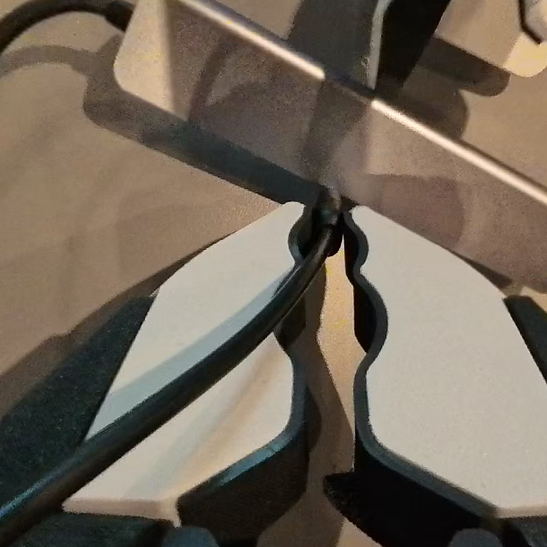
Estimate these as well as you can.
From the surface at (380, 50) to the surface at (315, 492) it is 12.0 centimeters.
Between the surface at (380, 50) and the surface at (451, 335), the more distant from the lens is the surface at (380, 50).
From where the picture was taken, the surface at (367, 7) is about 16.9 centimeters away.
From the look of it, the surface at (365, 114) is 13.7 centimeters from the camera.
The direct distance between the surface at (451, 335) and the surface at (365, 114) works out to 7.3 centimeters.
Compared with the surface at (66, 393), the surface at (315, 492) is farther from the lens by 7.0 centimeters.
